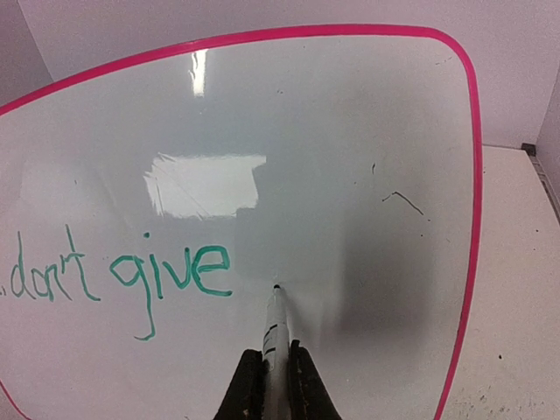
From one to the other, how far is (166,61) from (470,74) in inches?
5.64

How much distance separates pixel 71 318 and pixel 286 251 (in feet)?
0.483

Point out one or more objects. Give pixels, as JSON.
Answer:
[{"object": "white marker", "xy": [273, 323]}]

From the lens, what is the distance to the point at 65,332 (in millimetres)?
161

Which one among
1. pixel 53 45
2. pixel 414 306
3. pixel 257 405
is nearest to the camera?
pixel 257 405

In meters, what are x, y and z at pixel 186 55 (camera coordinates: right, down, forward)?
(-0.039, -0.071, 0.121)

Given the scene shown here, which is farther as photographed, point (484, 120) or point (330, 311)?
point (484, 120)

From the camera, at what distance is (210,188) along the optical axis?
133mm

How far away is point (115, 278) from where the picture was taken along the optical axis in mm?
147

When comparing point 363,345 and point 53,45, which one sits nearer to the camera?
point 363,345

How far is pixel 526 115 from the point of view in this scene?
0.384 m

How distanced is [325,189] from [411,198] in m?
0.041

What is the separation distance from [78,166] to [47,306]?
0.103 m

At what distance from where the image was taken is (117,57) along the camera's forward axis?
551mm

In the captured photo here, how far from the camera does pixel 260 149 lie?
0.128 meters

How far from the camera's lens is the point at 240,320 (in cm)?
14.7

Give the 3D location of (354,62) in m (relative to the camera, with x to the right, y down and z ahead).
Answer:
(0.035, -0.065, 0.117)

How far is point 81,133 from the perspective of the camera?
13.1cm
